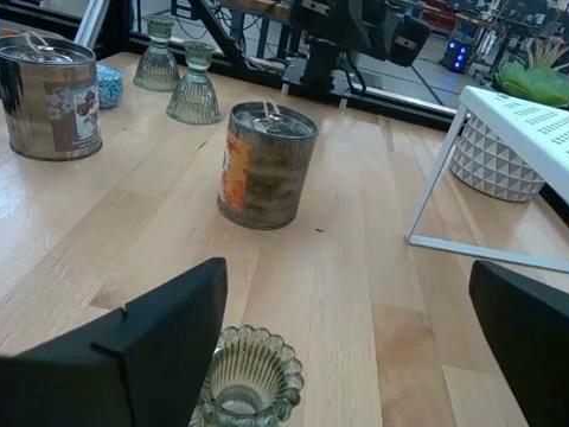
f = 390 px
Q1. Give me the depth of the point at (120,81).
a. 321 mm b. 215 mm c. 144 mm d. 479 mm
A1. d. 479 mm

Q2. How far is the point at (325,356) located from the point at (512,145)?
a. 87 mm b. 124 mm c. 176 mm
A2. c. 176 mm

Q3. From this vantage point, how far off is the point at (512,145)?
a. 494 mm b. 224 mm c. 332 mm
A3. b. 224 mm

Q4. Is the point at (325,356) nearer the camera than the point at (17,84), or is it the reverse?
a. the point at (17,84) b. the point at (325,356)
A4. b. the point at (325,356)

